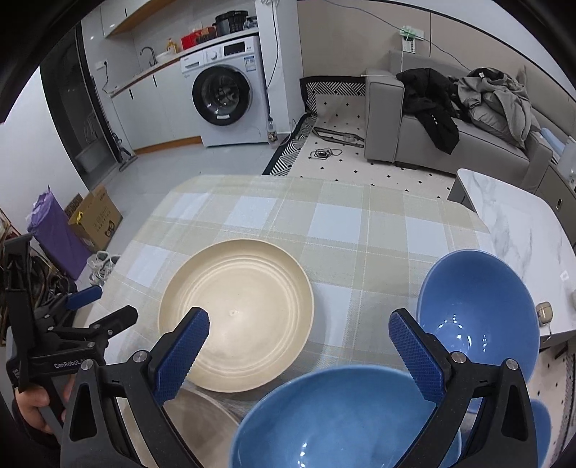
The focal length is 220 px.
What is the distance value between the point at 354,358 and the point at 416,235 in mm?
226

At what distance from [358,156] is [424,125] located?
1.777ft

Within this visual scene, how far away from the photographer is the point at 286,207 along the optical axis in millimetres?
404

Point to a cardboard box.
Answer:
[95, 219]

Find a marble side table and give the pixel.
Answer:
(514, 216)

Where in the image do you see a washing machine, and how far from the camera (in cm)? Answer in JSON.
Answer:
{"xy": [226, 97], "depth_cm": 144.9}

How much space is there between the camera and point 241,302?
0.292 m

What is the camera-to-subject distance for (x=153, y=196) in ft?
4.646

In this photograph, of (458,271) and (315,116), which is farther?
(315,116)

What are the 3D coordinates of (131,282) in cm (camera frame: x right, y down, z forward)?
(-31.2, 6.4, 32.5)

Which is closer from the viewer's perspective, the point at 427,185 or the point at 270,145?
the point at 427,185

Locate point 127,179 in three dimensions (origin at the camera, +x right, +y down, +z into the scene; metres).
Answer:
(-1.767, -0.715, 1.705)

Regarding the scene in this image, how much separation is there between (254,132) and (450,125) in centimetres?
142.9

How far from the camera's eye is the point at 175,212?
0.432m

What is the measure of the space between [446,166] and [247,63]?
153.0 cm

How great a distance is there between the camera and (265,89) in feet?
4.257

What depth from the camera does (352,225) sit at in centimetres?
36.3

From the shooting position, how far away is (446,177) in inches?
48.59

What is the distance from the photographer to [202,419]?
184 mm

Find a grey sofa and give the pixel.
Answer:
(480, 150)

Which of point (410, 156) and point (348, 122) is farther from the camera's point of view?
point (348, 122)
